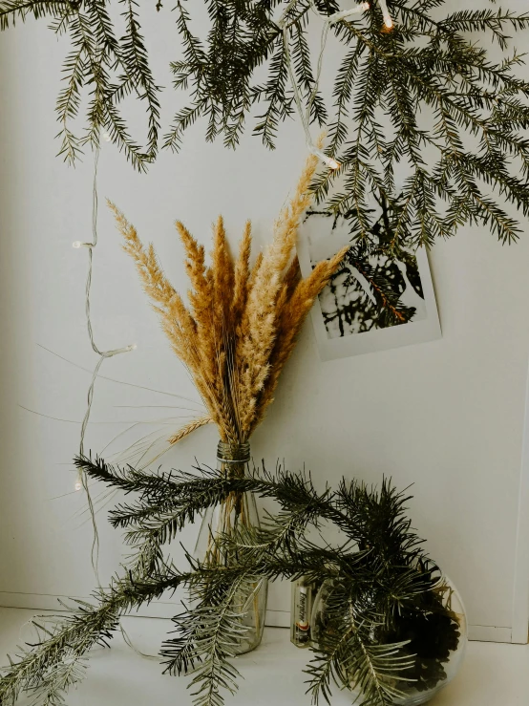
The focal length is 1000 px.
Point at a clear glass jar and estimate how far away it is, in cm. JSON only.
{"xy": [228, 524], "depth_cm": 88.9}
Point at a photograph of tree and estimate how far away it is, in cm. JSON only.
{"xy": [369, 282], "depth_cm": 90.8}
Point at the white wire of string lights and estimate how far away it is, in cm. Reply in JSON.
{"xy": [98, 365], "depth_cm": 94.9}
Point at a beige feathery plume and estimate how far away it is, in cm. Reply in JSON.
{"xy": [235, 313], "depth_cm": 89.5}
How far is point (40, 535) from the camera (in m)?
0.97
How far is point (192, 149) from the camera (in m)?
0.91
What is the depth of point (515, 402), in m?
0.91
